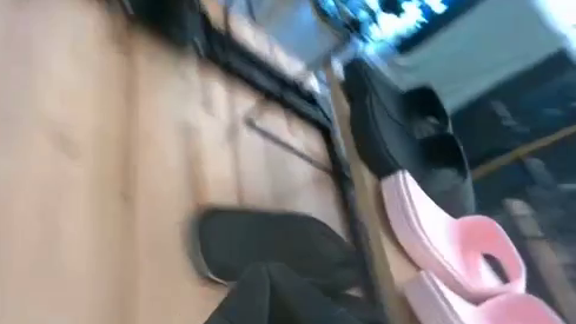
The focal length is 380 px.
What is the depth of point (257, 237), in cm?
39.0
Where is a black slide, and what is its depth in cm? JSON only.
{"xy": [240, 237], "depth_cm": 37.6}
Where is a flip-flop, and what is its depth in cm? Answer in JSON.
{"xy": [444, 242], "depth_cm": 32.4}
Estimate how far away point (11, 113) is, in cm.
28.1
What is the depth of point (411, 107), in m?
0.433
